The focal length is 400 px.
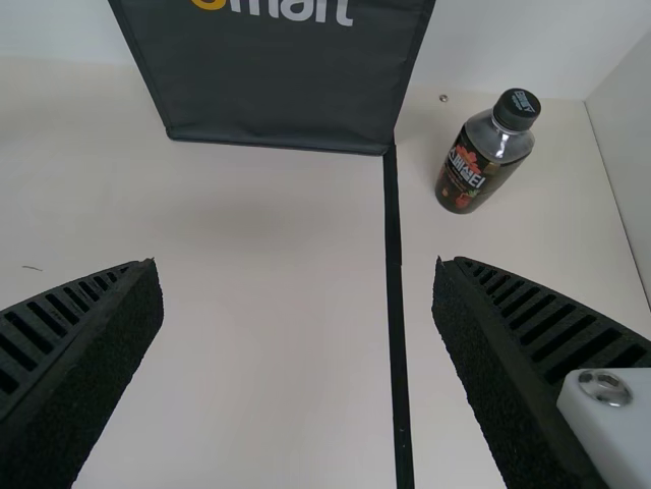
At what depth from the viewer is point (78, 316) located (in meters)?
0.09

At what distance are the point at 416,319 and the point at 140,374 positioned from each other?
0.29 m

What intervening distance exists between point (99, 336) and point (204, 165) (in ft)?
1.51

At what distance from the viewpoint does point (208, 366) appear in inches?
16.13

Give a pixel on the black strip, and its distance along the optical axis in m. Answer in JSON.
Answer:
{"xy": [394, 255], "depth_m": 0.478}

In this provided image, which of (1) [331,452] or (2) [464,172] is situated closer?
(1) [331,452]

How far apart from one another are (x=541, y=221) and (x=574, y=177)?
0.09 metres

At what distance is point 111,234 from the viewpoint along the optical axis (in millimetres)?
463

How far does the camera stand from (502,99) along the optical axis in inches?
14.66

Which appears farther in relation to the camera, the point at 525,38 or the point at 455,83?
the point at 455,83

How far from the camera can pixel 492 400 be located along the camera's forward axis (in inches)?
3.05

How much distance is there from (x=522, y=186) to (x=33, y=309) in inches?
22.05

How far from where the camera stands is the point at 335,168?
0.52m

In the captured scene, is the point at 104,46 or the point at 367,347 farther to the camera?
the point at 104,46

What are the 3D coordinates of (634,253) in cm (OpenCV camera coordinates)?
(39.1, 1.1, 50.1)

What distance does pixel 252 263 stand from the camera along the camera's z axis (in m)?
0.46

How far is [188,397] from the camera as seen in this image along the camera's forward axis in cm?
39.5

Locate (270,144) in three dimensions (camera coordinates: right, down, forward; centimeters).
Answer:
(-7.4, -13.1, 52.5)

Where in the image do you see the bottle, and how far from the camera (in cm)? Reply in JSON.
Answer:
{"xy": [474, 168], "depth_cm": 42.2}
